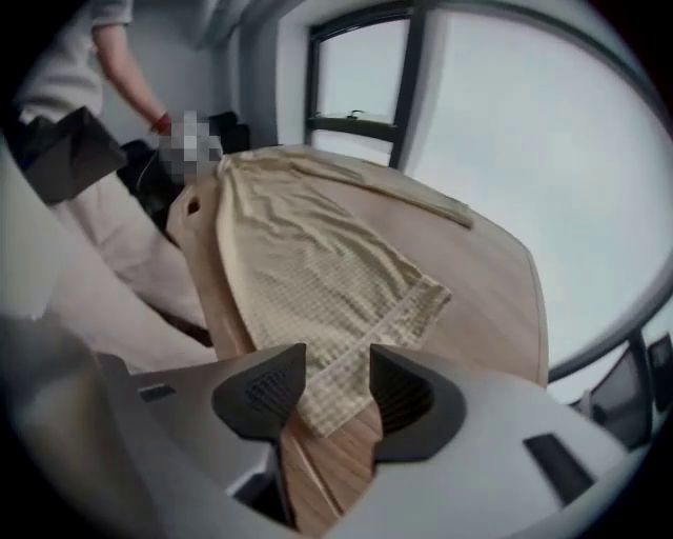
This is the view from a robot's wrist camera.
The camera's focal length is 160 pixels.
(1) 0.24 meters — is the spot at x=366, y=200 closer than that to the camera?
Solution: No
(2) 0.29 meters — is the spot at x=474, y=188 closer than that to the camera?
Solution: No
(3) 2 meters — is the spot at x=301, y=128 closer than that to the camera?
Solution: Yes
(4) 0.09 meters — is the spot at x=375, y=253 closer than that to the camera?
Solution: No
(5) 0.2 meters — is the spot at x=362, y=405 closer than that to the camera?
Solution: Yes
(6) 0.7 meters — is the spot at x=465, y=225 closer than that to the camera?
Solution: Yes
